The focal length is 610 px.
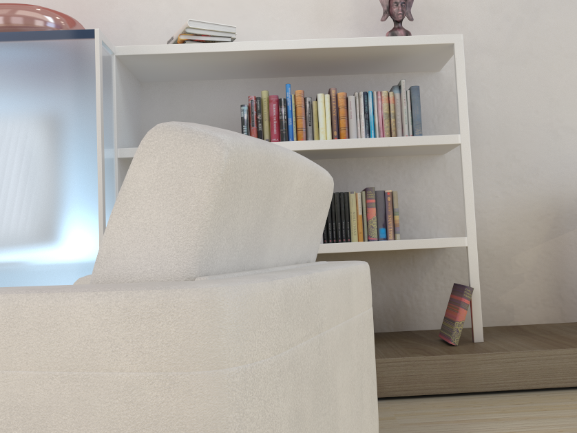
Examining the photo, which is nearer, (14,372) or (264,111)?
(14,372)

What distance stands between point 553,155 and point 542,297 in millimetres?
745

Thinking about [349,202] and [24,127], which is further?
[349,202]

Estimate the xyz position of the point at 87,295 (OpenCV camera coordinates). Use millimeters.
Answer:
(-279, 110, 866)

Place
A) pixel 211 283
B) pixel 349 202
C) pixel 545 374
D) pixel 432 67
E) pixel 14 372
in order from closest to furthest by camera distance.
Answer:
pixel 211 283
pixel 14 372
pixel 545 374
pixel 349 202
pixel 432 67

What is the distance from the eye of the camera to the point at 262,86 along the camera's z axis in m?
3.20

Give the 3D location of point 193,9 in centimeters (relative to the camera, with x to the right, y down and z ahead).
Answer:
(-50, -109, 323)

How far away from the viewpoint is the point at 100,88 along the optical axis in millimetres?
2528

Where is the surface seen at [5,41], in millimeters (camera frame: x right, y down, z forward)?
(-1161, -718, 2535)

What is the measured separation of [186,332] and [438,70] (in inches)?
106

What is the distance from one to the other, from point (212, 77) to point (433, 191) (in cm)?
129

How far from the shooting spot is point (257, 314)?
87 centimetres

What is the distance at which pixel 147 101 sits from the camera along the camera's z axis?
3206mm

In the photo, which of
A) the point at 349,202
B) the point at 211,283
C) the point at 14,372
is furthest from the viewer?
the point at 349,202

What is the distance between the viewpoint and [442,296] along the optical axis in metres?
3.14

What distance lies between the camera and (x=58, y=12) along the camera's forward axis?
275cm

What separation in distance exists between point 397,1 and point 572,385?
188 cm

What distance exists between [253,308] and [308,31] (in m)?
2.60

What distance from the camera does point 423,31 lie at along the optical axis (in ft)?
10.5

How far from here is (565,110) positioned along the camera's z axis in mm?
3184

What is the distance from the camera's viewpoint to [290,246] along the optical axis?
4.38 ft

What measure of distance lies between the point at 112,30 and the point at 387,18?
145cm

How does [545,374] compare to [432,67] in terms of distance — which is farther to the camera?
[432,67]
